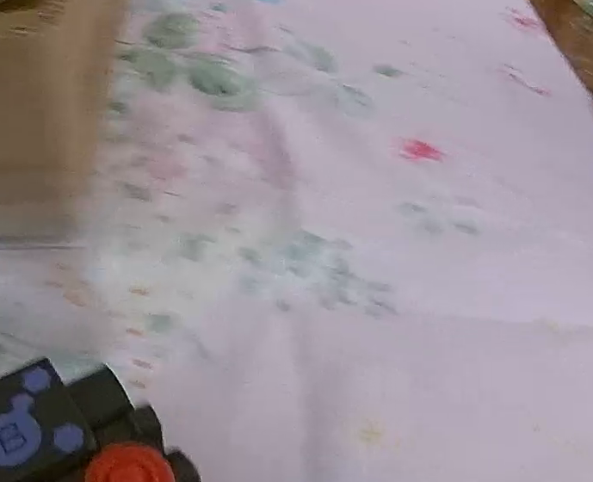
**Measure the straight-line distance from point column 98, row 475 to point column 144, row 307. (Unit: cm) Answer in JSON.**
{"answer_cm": 7.8}

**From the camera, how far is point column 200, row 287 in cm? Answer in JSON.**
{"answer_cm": 19.3}

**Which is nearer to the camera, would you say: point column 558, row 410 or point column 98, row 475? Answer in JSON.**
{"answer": "point column 98, row 475"}

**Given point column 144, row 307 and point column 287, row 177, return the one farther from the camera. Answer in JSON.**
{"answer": "point column 287, row 177"}

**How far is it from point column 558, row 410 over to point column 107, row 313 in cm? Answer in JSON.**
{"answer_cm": 14.2}

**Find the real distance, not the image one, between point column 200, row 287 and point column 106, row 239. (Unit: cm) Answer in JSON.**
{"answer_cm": 3.5}

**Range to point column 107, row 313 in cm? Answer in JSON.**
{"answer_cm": 18.1}

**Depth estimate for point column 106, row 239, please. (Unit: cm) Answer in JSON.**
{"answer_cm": 19.9}

